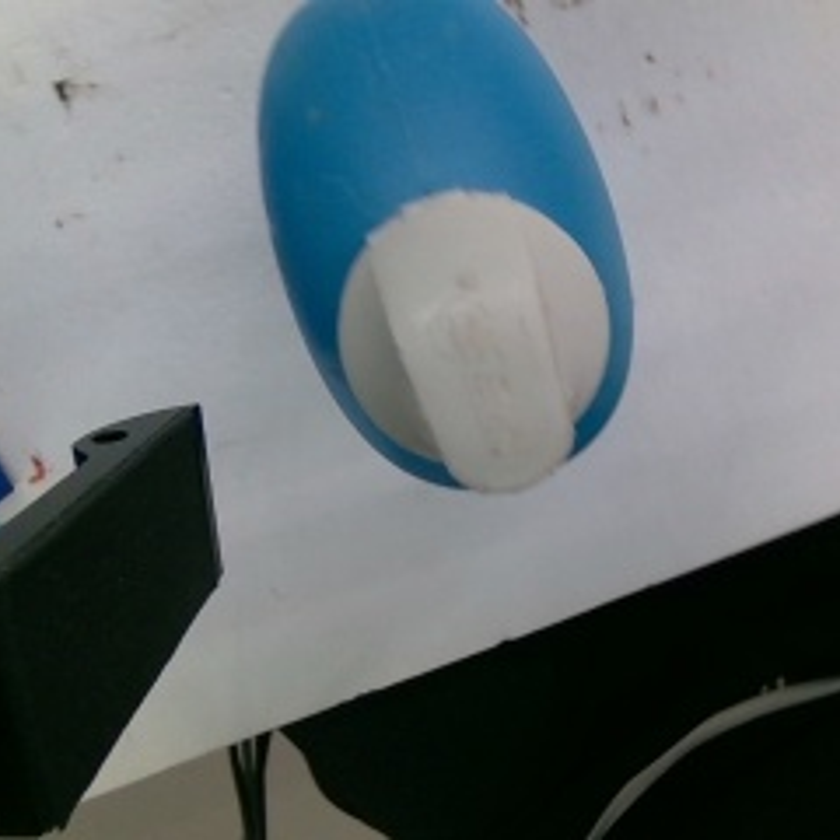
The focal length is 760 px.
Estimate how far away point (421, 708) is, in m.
0.36
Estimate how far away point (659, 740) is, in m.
0.38
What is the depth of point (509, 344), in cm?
8.1
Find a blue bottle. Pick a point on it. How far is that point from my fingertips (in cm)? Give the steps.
Where the fingertips would meet: pixel (562, 470), depth ≈ 11.4 cm
Blue bottle: pixel (439, 201), depth ≈ 9.2 cm
Ahead = object depth - fingertip depth = 9.2 - 11.4 = -2.2 cm
Right of the fingertips ≈ -1.7 cm
Down from the fingertips ≈ -3.4 cm
Straight-line distance = √(ahead² + right² + down²) = √((-2.2)² + (-1.7)² + (-3.4)²) = 4.4 cm
